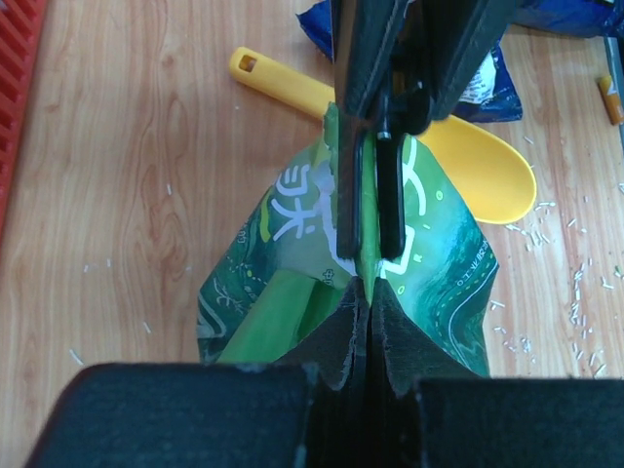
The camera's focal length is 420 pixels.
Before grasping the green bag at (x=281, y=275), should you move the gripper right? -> no
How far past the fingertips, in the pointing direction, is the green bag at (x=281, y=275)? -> I'd say 0.7 centimeters.
